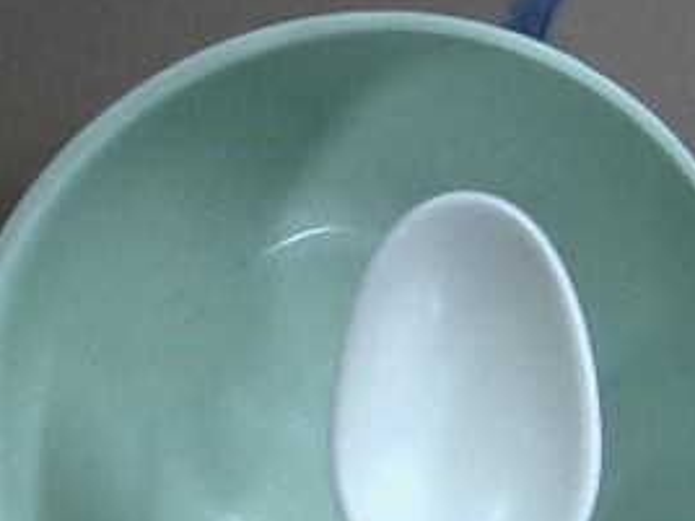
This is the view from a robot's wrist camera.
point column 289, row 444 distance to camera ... 237 millimetres
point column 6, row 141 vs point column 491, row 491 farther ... Point column 6, row 141
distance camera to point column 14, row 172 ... 231 millimetres
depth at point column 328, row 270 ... 236 millimetres
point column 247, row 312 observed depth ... 233 millimetres
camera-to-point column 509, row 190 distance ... 221 millimetres
